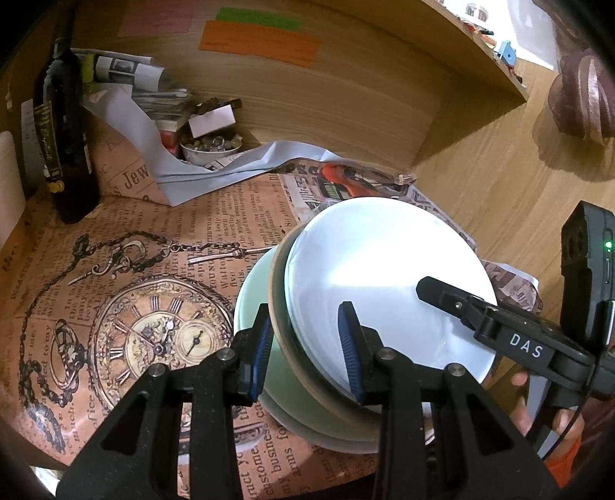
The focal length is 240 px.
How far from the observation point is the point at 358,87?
0.378 m

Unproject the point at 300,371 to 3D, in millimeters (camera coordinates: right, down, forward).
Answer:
(-3, 51, 89)

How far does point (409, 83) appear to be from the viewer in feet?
1.239

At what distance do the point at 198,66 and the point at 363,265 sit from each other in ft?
1.358

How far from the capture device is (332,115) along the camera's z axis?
16.31 inches

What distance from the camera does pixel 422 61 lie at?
33.8 cm

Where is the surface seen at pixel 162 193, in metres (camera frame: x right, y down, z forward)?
(-0.178, -0.067, 0.247)

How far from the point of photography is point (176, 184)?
0.914 feet

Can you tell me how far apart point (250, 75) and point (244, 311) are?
39.7 centimetres

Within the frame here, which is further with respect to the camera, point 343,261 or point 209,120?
point 209,120

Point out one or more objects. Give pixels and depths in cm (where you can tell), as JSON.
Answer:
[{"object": "white plate", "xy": [384, 269], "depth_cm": 17.6}, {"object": "pale green bowl", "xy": [250, 292]}, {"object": "brown-rimmed plate", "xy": [278, 292], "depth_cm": 11.0}, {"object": "dark bottle", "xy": [65, 154]}]

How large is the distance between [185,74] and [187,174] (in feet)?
0.655

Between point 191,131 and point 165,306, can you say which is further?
point 191,131

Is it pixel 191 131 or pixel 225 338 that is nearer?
pixel 225 338

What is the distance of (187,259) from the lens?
20.6cm

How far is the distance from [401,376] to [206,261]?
0.647ft

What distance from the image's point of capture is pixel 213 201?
28.9cm

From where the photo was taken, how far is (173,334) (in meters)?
0.148
